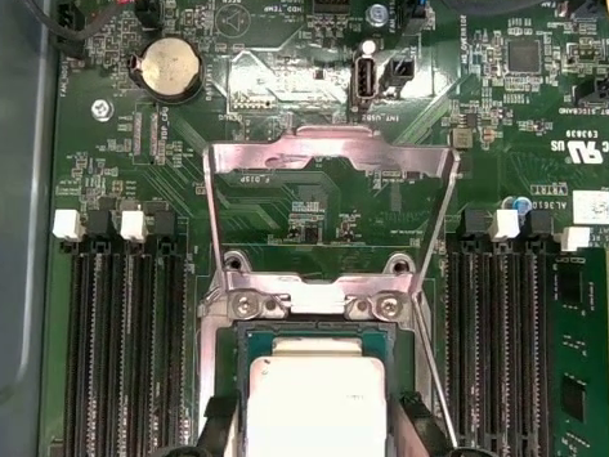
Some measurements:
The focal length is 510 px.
1. the depth at the surface at (473, 281)? [centimeters] Tell me briefly.
The z-distance from the camera to the surface at (473, 281) is 17.1 cm.
2. How far is the surface at (468, 140) from me, looking through this camera? [centimeters] Tell me briefly.
The camera sees the surface at (468, 140) at a depth of 17.5 cm.
3. What's the range from the camera to the surface at (449, 131)? [centimeters] Tell me briefly.
The camera sees the surface at (449, 131) at a depth of 17.6 cm.
4. What's the straight distance from the surface at (468, 140) over to the surface at (473, 281)? [centimeters] Tell me briefly.
Straight-line distance, the surface at (468, 140) to the surface at (473, 281): 4.7 cm.
